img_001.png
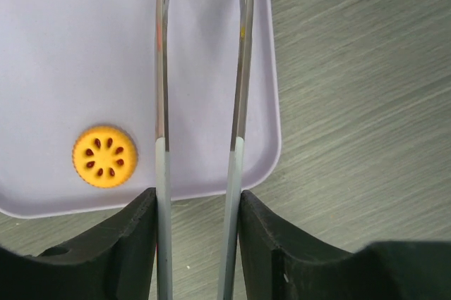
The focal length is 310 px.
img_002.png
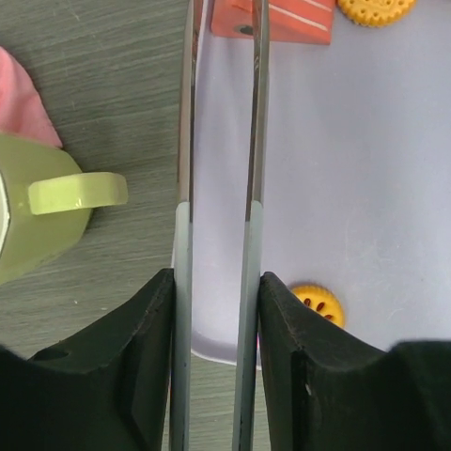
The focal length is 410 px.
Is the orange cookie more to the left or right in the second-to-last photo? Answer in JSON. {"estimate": "left"}
